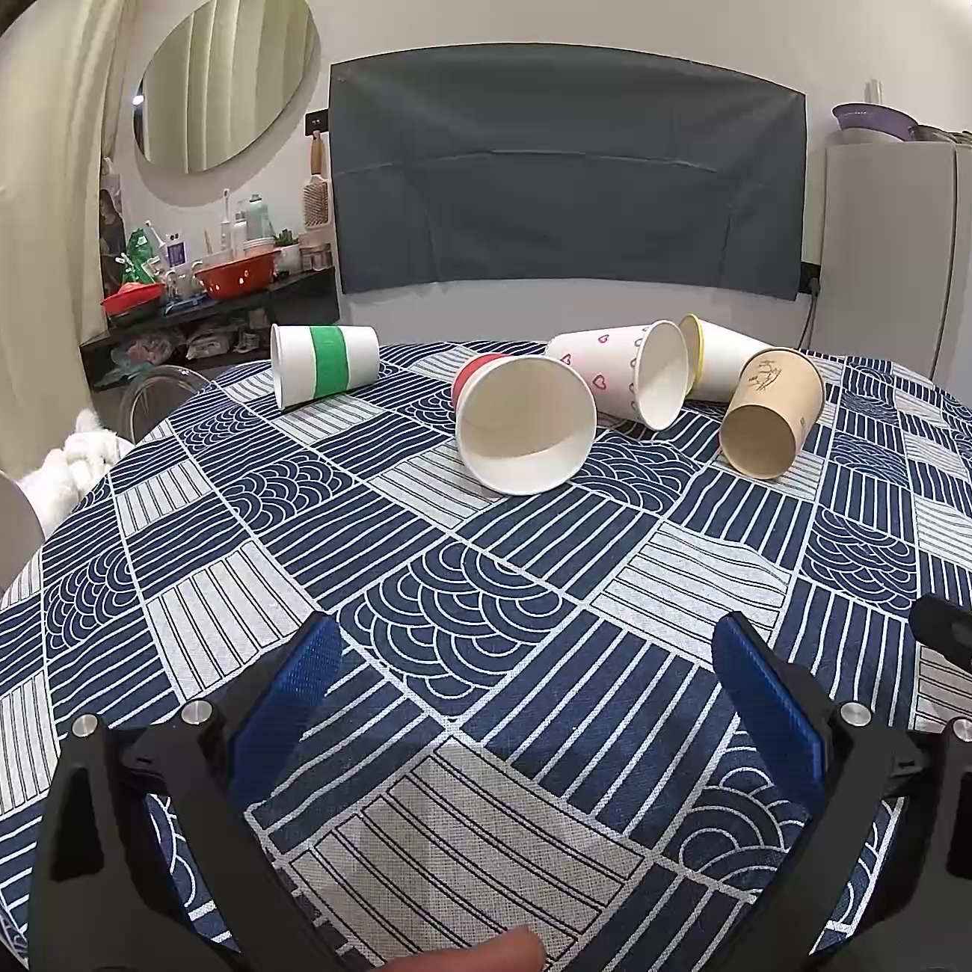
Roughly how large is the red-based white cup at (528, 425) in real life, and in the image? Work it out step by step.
Physical size ≈ 7.5 cm
Endpoints: (455, 425), (596, 425)
Size in pixels = 596 - 455 = 141 px
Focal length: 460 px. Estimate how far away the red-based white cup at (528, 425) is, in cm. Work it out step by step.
Depth = focal length · physical size / size in pixels = 460 · 7.5 / 141 = 24.5 cm
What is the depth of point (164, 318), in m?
0.70
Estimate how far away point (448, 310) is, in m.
1.02
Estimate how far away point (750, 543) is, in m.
0.21
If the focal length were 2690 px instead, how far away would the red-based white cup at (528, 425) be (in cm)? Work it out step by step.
Depth = focal length · physical size / size in pixels = 2690 · 7.5 / 141 = 143.1 cm
